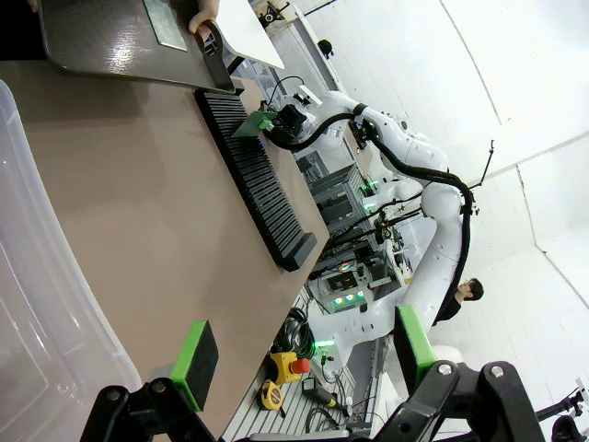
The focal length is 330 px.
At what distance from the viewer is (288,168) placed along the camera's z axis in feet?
3.293

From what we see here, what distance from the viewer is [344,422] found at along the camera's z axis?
1005mm

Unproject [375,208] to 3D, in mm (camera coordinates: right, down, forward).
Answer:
(655, -141, 2659)

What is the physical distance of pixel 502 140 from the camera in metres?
3.538

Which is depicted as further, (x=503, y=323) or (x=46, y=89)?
(x=503, y=323)

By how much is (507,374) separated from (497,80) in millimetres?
4382

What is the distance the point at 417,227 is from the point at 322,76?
2.051 meters

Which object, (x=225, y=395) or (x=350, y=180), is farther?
(x=350, y=180)

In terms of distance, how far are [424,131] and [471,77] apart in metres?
0.928

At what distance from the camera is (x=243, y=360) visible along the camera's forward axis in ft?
1.715

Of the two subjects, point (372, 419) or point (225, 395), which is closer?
point (225, 395)

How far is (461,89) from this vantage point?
346.8 cm

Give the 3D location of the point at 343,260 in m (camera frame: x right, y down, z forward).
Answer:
(0.430, 0.299, 2.882)

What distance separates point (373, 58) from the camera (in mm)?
3637

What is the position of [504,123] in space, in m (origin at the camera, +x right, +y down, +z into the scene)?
(2.621, -1.271, 3.450)

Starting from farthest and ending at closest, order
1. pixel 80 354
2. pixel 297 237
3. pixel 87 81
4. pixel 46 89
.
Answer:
pixel 297 237 > pixel 87 81 > pixel 46 89 > pixel 80 354

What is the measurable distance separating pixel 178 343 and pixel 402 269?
8.494 ft

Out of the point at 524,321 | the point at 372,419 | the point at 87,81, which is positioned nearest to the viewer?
the point at 87,81

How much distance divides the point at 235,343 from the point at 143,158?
13.04 inches

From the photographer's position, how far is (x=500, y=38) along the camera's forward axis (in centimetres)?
302.8

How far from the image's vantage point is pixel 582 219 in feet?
11.430

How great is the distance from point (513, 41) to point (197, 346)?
454.7cm

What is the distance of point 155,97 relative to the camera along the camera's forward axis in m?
0.553
